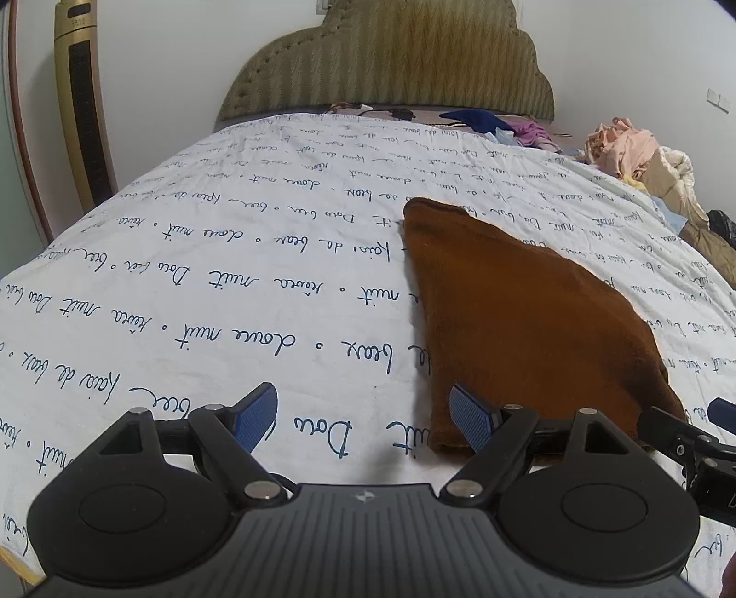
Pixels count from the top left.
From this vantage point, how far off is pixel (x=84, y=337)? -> 212 millimetres
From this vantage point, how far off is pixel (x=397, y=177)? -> 489 millimetres
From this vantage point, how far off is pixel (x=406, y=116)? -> 1102 millimetres
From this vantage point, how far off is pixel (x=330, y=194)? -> 422 millimetres
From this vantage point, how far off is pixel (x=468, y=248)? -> 329 millimetres
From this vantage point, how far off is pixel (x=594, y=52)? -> 1398 millimetres
